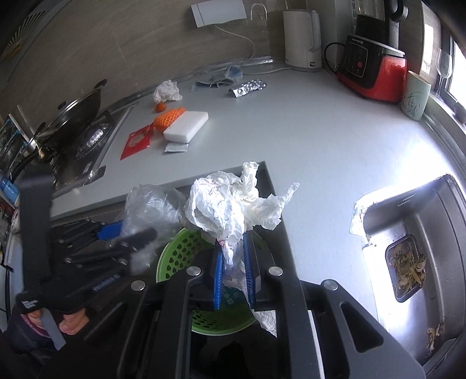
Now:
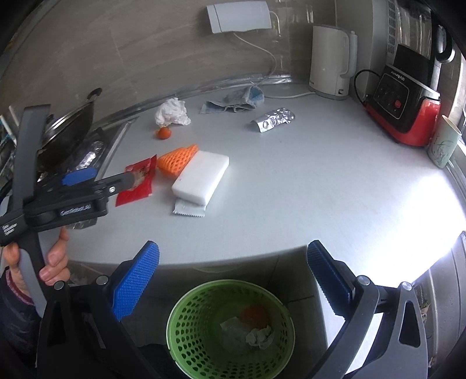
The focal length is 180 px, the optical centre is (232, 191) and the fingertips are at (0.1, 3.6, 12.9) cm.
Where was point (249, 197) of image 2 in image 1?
[222, 137]
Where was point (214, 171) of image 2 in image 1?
[196, 120]
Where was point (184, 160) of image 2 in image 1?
[173, 117]
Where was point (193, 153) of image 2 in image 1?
[180, 112]
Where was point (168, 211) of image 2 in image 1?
[160, 153]
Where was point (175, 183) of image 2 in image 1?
[166, 130]
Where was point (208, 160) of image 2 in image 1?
[191, 115]
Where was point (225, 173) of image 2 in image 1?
[205, 124]
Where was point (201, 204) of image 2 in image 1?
[184, 142]
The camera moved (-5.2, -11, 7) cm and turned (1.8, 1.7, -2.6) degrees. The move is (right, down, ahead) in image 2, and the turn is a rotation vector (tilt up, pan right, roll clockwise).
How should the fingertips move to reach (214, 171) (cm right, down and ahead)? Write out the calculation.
Same point in image 1: (196, 120)
Lens distortion: too large to triangulate
Estimated depth ≈ 28.8 cm
Right of the camera = (x - centre x) * depth / focal length = (214 - 232) * 28.8 / 180 = -2.9 cm
Down from the camera = (y - centre y) * depth / focal length = (171 - 191) * 28.8 / 180 = -3.2 cm
Offset = (right, down, depth) - fingertips = (-2.9, -3.2, 28.8) - (0.1, 3.6, 12.9) = (-3.0, -6.8, 15.9) cm
If I closed now, would that point be between the fingertips? no
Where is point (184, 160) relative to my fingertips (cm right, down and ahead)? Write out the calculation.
Same point in image 1: (173, 117)
Lens distortion: too large to triangulate
Estimated depth ≈ 29.9 cm
Right of the camera ≈ -8.3 cm
Down from the camera ≈ -5.4 cm
Offset = (right, down, depth) - fingertips = (-8.3, -5.4, 29.9) - (0.1, 3.6, 12.9) = (-8.4, -9.0, 17.0) cm
If I closed now, would that point be between the fingertips? no
